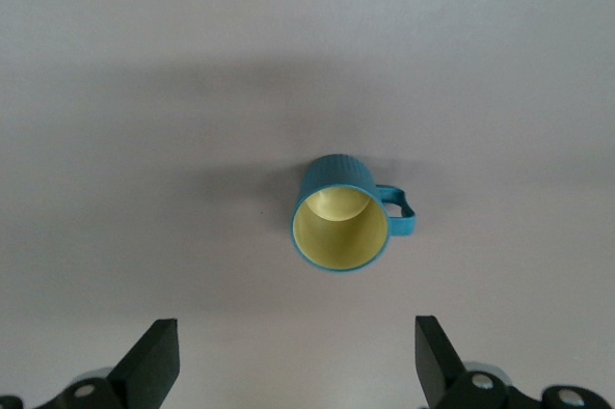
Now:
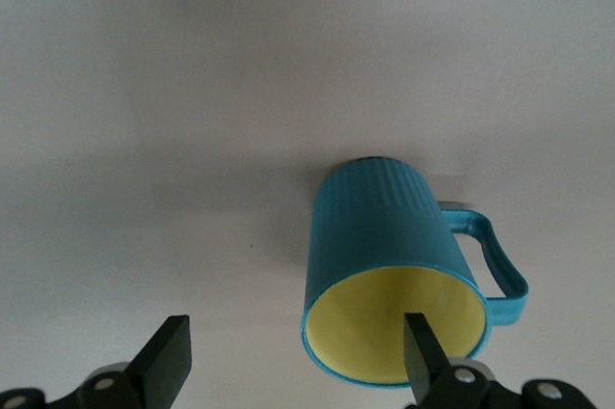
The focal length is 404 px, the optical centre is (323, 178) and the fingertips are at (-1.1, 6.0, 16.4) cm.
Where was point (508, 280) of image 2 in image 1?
[406, 213]
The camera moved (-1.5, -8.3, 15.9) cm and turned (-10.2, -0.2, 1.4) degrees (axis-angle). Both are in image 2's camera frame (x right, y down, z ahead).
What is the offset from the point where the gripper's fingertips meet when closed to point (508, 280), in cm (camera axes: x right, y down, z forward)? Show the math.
Same point in image 1: (406, 213)
Lens distortion: small
Corrected for the turn = (406, 213) rotated by (10.2, 0.2, -1.4) degrees = (408, 139)
Parallax in y = 139 − 280 = -141 px
Pixels from centre = 139 − 178 = -39 px
Depth = (focal length × move down − pixels from centre × move ahead) / parallax = (404 × (-8.3) − (-39) × 15.9) / (-141) = (-3353.2 − (-620.1)) / (-141) = -2733.1 / (-141) = 19.4 cm
Right of the camera ≈ 9.0 cm
Down from the camera ≈ 5.0 cm
Offset = (right, down, depth) − fingertips = (9.0, 5.0, 19.4) − (-1.1, 6.0, 16.4) = (10.1, -1.0, 3.0) cm
Between the fingers? no
